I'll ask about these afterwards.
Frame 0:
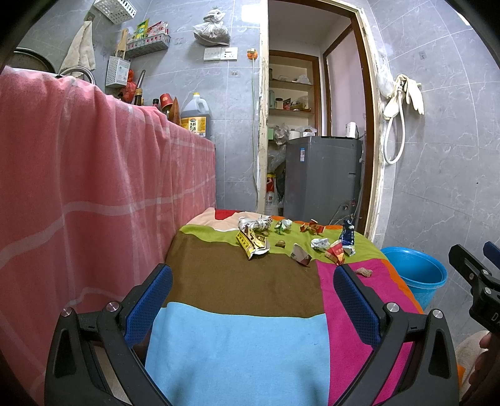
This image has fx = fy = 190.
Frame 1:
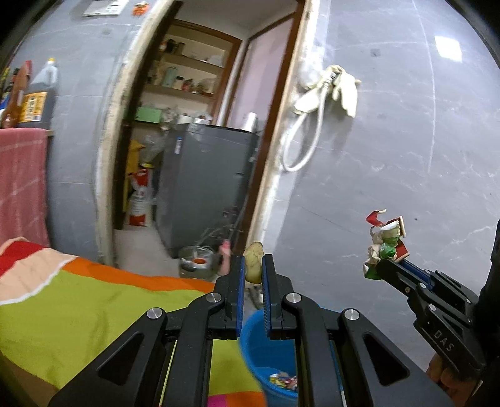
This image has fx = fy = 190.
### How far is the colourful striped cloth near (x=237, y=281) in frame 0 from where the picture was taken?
Its depth is about 26.2 centimeters.

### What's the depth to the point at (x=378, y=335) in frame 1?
Somewhere near 4.8 centimeters.

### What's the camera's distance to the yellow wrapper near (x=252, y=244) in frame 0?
33.1 centimeters or so.

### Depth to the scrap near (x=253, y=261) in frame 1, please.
The camera is 12.5 centimeters from the scrap near (x=253, y=261) in frame 1.

